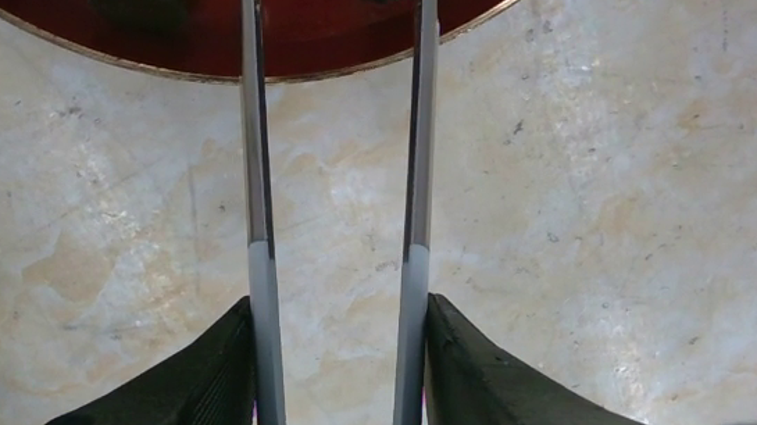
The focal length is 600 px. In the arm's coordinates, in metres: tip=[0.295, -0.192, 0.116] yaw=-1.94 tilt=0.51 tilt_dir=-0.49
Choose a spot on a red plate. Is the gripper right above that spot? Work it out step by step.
Red plate: at (334, 34)
Going straight down, the gripper lands at: (325, 191)
Error right in the image ≈ 0.003 m
Error up in the image ≈ 0.060 m
Image right, in the arm's axes = (cos(yaw), sin(yaw)) = (cos(-1.94), sin(-1.94)) = (-0.361, -0.933)
Image up, in the arm's axes = (-sin(yaw), cos(yaw)) = (0.933, -0.361)
Move = error right * image right + error up * image up = 0.003 * (-0.361, -0.933) + 0.060 * (0.933, -0.361) = (0.055, -0.024) m
New position = tip + move = (0.295, -0.192) + (0.055, -0.024) = (0.350, -0.216) m
Length of the move = sqrt(0.055^2 + (-0.024)^2) = 0.060 m
Lined up (within 0.02 m)? 0.060 >= 0.02, so no
